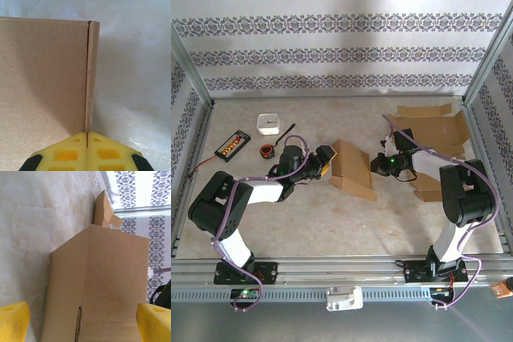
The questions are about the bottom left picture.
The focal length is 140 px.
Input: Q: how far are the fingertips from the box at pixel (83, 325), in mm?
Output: 11
